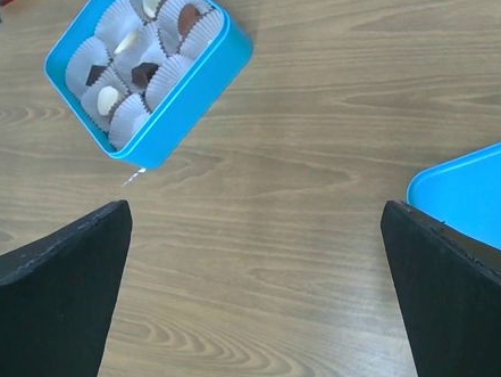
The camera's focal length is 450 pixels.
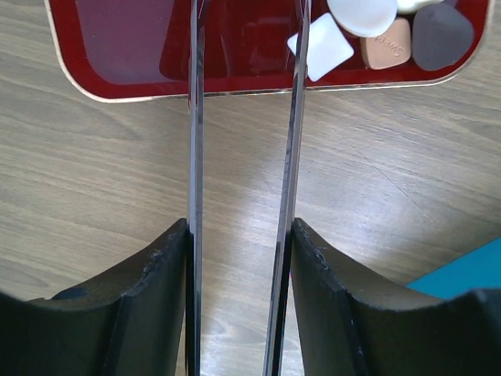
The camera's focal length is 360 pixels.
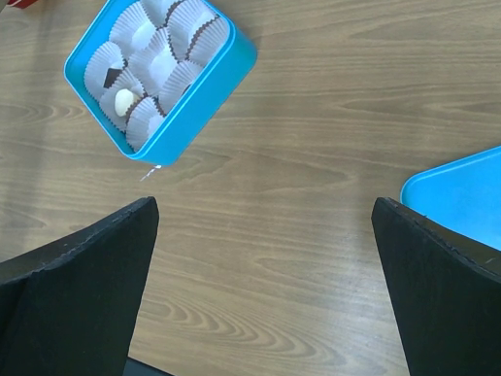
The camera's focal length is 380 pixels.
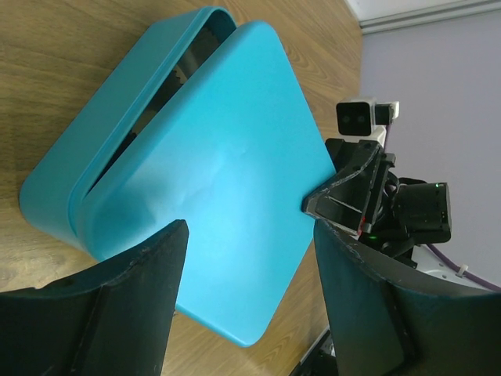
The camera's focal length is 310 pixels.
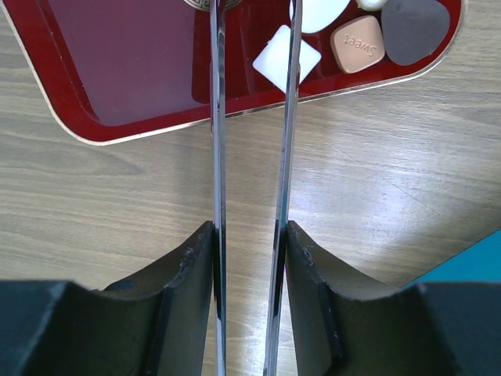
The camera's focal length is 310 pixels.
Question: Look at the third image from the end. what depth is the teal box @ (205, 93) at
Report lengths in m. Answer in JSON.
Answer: {"result_m": 0.394}

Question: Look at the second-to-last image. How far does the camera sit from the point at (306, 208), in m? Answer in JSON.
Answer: {"result_m": 0.265}

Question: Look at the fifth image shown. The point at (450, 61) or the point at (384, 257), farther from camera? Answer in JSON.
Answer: {"result": "point at (384, 257)"}

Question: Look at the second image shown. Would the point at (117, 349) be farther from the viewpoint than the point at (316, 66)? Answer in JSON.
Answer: {"result": false}

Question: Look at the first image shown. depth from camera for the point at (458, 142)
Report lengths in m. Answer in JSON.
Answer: {"result_m": 0.351}

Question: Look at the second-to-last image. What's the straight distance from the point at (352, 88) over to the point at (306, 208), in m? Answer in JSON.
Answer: {"result_m": 0.548}

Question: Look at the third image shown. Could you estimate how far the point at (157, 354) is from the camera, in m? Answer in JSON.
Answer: {"result_m": 0.421}

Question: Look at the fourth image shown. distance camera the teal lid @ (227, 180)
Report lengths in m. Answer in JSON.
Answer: {"result_m": 0.199}

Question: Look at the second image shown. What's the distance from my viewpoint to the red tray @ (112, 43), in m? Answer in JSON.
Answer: {"result_m": 0.218}

